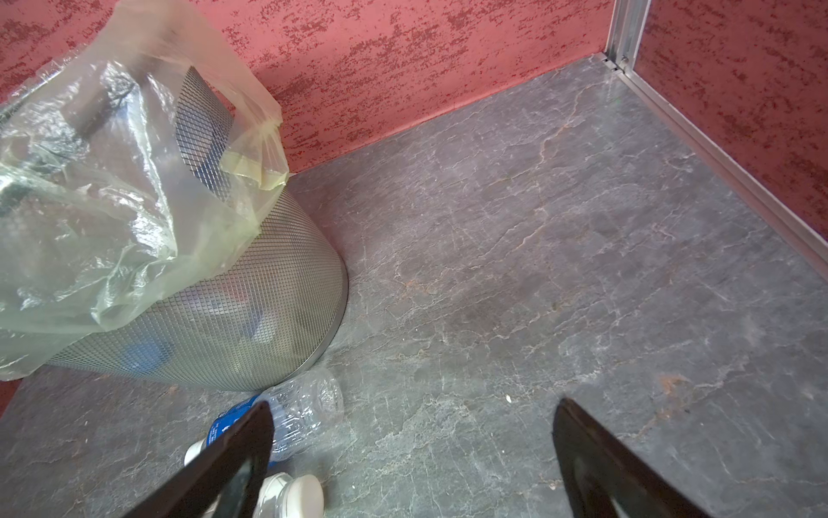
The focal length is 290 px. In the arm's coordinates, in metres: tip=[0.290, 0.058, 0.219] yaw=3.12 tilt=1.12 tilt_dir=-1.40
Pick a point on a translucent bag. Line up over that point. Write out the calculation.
Translucent bag: pixel (145, 164)
Going straight down, the gripper lands at: (490, 450)
Error right in the picture ≈ -0.116 m
Error up in the picture ≈ 0.104 m
Picture right, in the arm's axes = (cos(yaw), sin(yaw)) = (cos(3.12), sin(3.12)) = (-1.000, 0.022)
Picture up, in the arm's axes = (-sin(yaw), cos(yaw)) = (-0.022, -1.000)
Move = error right × picture right + error up × picture up = -0.116 × (-1.000, 0.022) + 0.104 × (-0.022, -1.000) = (0.114, -0.107) m
Goal = tip + move = (0.290, 0.058) + (0.114, -0.107) = (0.404, -0.049) m
Distance to move = √(0.114² + (-0.107)²) = 0.156 m
Already lined up (within 0.02 m)? 0.156 ≥ 0.02, so no
